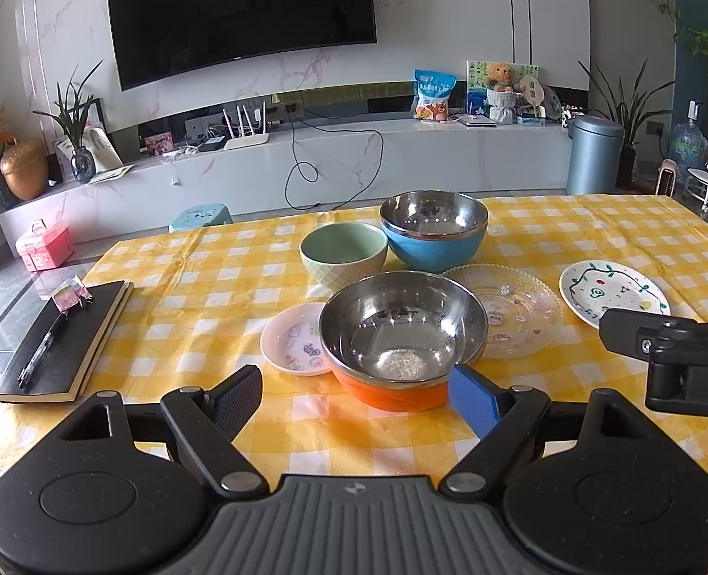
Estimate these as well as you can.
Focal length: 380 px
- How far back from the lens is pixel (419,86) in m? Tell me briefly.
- Roughly 1.58 m from the viewpoint.
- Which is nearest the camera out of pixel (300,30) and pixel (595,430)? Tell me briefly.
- Pretty sure it's pixel (595,430).
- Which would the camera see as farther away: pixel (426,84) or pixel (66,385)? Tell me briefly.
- That's pixel (426,84).
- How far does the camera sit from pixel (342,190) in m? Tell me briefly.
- Its depth is about 1.61 m.
